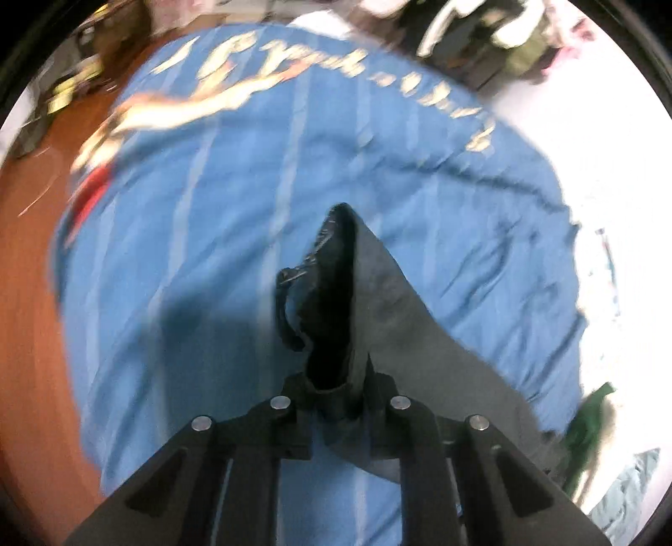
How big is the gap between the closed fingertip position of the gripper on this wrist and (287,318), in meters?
0.04

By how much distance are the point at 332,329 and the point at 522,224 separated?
12.67 inches

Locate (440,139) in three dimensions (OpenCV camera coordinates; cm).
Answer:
(11.9, -16.7, 24.4)

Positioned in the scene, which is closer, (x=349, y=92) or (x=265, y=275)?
(x=265, y=275)

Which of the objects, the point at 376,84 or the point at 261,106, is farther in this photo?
the point at 376,84

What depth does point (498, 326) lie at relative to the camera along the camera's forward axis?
0.22m

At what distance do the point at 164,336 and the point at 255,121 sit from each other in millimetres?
169

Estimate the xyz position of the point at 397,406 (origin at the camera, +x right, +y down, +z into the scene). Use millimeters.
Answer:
(19, 38, 74)

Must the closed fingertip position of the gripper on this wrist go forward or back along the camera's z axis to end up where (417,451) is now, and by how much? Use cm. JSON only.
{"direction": "back", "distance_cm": 7.7}

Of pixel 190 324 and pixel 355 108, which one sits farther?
pixel 355 108

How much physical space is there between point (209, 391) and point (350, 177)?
7.15 inches

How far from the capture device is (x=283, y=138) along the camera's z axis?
0.17 meters

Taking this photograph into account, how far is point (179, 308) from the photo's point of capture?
0.443ft

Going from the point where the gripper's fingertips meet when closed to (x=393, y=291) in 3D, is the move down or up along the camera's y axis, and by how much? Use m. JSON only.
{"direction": "up", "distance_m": 0.031}

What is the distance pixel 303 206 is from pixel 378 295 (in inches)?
3.23

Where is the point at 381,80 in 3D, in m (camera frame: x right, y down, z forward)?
(0.053, -0.245, 0.232)

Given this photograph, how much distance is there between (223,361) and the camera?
0.14 meters

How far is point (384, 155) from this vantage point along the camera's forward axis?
0.686 feet

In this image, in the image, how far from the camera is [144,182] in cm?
13.1

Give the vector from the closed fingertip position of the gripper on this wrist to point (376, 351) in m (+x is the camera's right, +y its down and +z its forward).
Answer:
(0.021, -0.001, -0.001)

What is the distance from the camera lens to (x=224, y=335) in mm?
143

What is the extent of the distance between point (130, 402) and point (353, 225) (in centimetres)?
17.7

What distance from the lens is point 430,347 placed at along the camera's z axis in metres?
0.15

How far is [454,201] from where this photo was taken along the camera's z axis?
23.1 cm

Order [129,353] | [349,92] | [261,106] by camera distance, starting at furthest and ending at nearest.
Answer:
[349,92], [261,106], [129,353]

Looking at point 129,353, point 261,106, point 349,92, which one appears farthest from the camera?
point 349,92

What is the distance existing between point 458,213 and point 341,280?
163 millimetres
